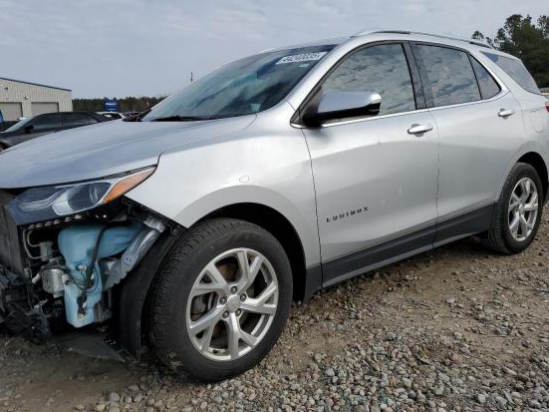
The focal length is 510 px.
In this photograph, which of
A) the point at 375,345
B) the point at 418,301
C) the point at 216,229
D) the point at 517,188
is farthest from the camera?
the point at 517,188

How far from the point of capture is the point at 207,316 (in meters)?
2.37

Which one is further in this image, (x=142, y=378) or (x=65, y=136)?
(x=65, y=136)

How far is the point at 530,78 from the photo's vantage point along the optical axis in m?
4.61

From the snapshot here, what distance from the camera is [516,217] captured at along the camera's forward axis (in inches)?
166

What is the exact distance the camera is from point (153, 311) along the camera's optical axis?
221 centimetres

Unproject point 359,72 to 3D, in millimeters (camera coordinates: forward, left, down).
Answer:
(3125, -519, -819)

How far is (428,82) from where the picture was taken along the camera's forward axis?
3.50 meters

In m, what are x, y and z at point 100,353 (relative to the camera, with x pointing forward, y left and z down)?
(2.18, 0.76, 0.64)

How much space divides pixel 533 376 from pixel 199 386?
1621 mm

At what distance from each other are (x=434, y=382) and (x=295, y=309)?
1121 mm

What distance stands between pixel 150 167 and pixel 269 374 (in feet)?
4.00

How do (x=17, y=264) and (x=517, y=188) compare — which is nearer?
(x=17, y=264)

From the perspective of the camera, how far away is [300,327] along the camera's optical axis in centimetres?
310

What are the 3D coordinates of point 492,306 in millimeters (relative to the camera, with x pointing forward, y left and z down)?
(3331, -1416, 654)

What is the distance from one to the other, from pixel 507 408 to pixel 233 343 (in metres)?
1.26

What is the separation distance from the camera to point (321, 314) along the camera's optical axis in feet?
10.7

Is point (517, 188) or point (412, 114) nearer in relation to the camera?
point (412, 114)

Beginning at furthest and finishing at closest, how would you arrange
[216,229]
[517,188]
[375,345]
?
[517,188], [375,345], [216,229]

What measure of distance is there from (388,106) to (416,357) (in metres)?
1.51

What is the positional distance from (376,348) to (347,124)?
1.26 meters

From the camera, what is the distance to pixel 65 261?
2181mm

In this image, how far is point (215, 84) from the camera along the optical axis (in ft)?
11.4
